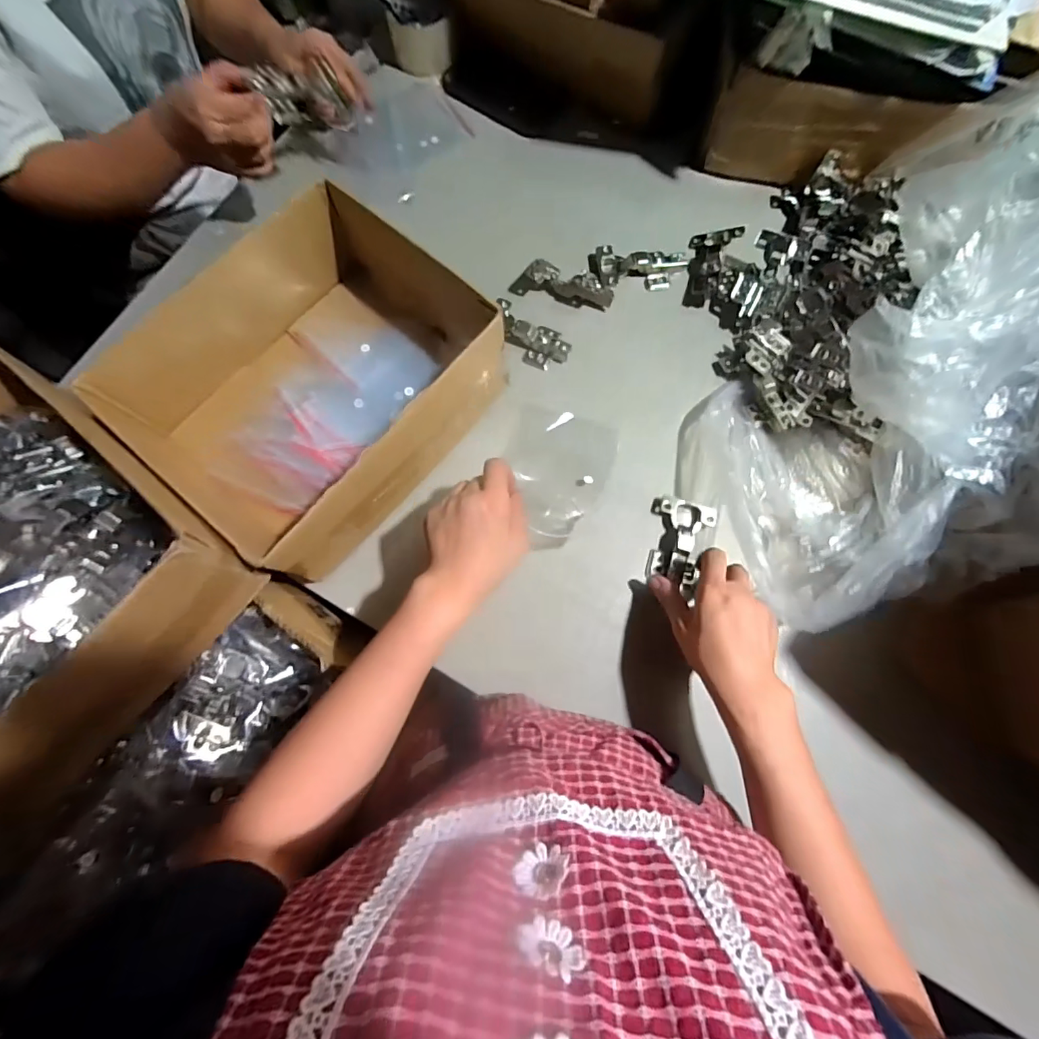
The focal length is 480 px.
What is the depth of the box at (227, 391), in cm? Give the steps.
Edge pixels: (179, 498), (425, 251)
Real size ≈ 35.8 cm
Size in the image = √((425 − 179)² + (498 − 251)²) = 349 px
Distance from the camera = focal length × real size / size in the image = 480 × 35.8 / 349 = 49.2 cm
